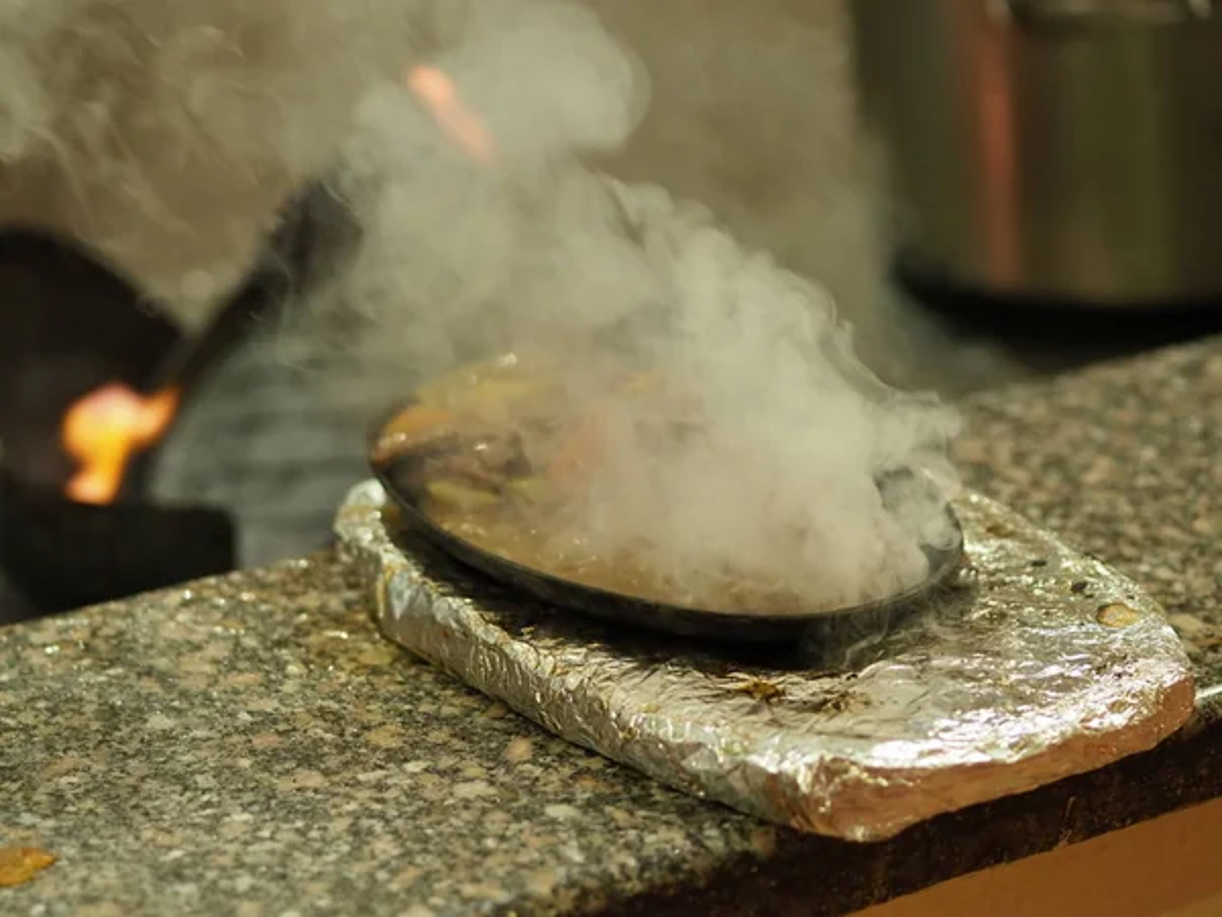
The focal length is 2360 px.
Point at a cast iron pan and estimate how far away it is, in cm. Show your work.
Location: (673, 614)
Edges: (408, 528), (905, 618)
Span in pixels = √((905 - 408)² + (618 - 528)²) = 505 px
Actual span ≈ 19.7 cm
Distance from the camera = focal length × actual span / span in pixels = 2360 × 19.7 / 505 = 92.1 cm
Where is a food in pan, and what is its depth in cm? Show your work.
Location: (548, 473)
Edges: (410, 404), (891, 591)
Span in pixels = √((891 - 410)² + (591 - 404)²) = 516 px
Actual span ≈ 22.1 cm
Distance from the camera = focal length × actual span / span in pixels = 2360 × 22.1 / 516 = 101.1 cm
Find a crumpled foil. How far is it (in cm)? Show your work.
Location: (844, 722)
Edges: (379, 624), (1192, 704)
Span in pixels = √((1192 - 379)² + (704 - 624)²) = 817 px
Actual span ≈ 30.9 cm
Distance from the camera = focal length × actual span / span in pixels = 2360 × 30.9 / 817 = 89.3 cm
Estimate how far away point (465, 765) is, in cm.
91.5
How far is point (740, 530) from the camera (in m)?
0.957
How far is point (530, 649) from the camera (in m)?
0.930
